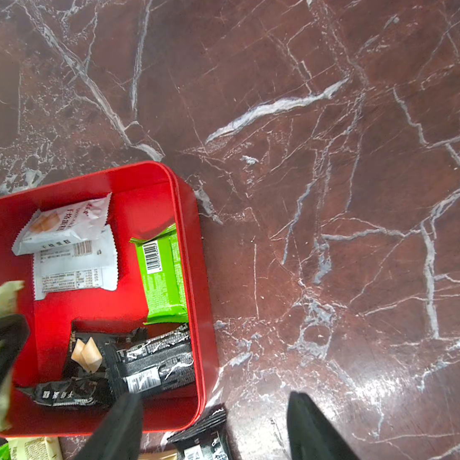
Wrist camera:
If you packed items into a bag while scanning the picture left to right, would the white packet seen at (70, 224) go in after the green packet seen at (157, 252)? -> No
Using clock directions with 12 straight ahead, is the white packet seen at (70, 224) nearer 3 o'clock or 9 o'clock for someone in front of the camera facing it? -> 3 o'clock
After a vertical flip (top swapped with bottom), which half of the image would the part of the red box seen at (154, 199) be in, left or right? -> Left
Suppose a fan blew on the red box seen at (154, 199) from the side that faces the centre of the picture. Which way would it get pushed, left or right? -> Left
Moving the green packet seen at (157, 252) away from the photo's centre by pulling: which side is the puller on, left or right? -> Left
